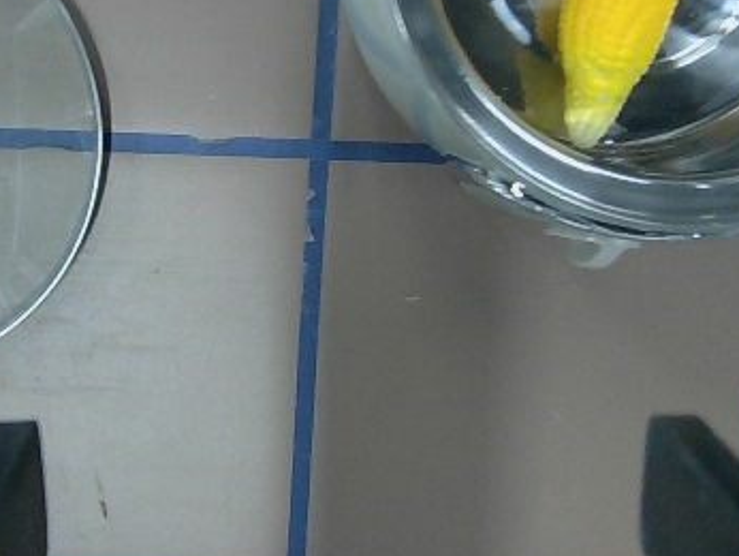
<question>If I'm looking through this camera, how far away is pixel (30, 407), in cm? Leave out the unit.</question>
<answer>50.4</answer>
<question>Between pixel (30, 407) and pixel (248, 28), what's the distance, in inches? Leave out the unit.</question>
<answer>8.7</answer>
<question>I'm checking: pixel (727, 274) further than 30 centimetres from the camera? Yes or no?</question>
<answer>Yes</answer>
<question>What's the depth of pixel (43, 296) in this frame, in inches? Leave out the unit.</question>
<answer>19.1</answer>
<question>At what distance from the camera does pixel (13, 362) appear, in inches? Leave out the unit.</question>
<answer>19.6</answer>
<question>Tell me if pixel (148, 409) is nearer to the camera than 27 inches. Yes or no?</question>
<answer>Yes</answer>
